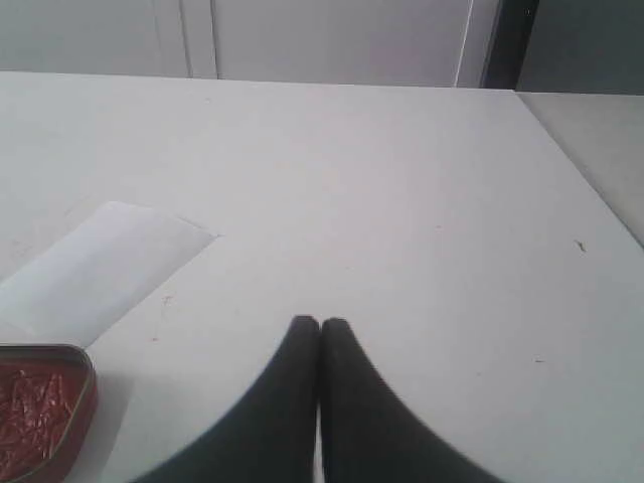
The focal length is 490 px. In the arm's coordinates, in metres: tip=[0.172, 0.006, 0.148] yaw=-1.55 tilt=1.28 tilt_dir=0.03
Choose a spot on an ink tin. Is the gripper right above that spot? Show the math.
Ink tin: pixel (89, 387)
Going straight down, the gripper lands: below the picture
Offset right in the picture ≈ -0.126 m
Offset up in the picture ≈ 0.085 m
Picture right, in the arm's axes = (cos(yaw), sin(yaw)) = (cos(-1.55), sin(-1.55)) = (0.021, -1.000)
Picture up, in the arm's axes = (-sin(yaw), cos(yaw)) = (1.000, 0.021)
Move = offset right × picture right + offset up × picture up = -0.126 × (0.021, -1.000) + 0.085 × (1.000, 0.021) = (0.082, 0.128) m
New position = tip + move = (0.172, 0.006) + (0.082, 0.128) = (0.254, 0.134) m
Length of the move = √(0.082² + 0.128²) = 0.152 m
Lined up (within 0.02 m)? 0.152 ≥ 0.02, so no
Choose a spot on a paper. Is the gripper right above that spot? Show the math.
Paper: pixel (101, 267)
Going straight down, the gripper lands: below the picture
Offset right in the picture ≈ -0.163 m
Offset up in the picture ≈ 0.197 m
Picture right, in the arm's axes = (cos(yaw), sin(yaw)) = (cos(-1.55), sin(-1.55)) = (0.021, -1.000)
Picture up, in the arm's axes = (-sin(yaw), cos(yaw)) = (1.000, 0.021)
Move = offset right × picture right + offset up × picture up = -0.163 × (0.021, -1.000) + 0.197 × (1.000, 0.021) = (0.194, 0.167) m
New position = tip + move = (0.172, 0.006) + (0.194, 0.167) = (0.366, 0.173) m
Length of the move = √(0.194² + 0.167²) = 0.256 m
Lined up (within 0.02 m)? 0.256 ≥ 0.02, so no
